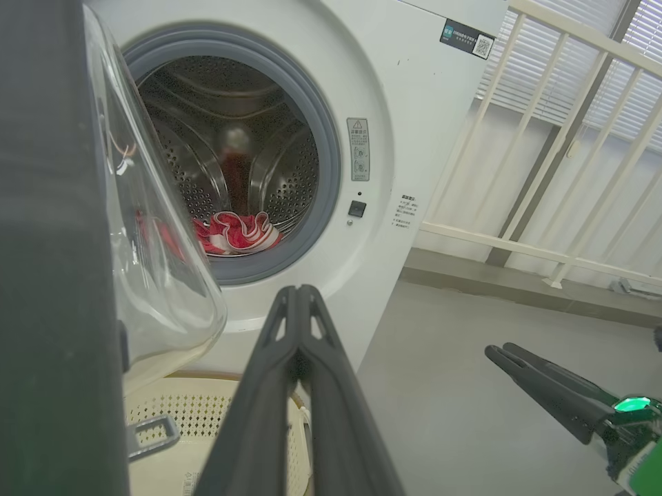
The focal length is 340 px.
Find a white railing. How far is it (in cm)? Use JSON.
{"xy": [569, 259], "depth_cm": 130.8}
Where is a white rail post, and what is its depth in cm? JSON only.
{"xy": [563, 38], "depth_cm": 98.4}
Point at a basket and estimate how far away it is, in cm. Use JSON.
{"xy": [189, 398], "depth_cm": 57.2}
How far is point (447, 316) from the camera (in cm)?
112.3
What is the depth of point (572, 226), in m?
1.294
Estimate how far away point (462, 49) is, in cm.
38.4
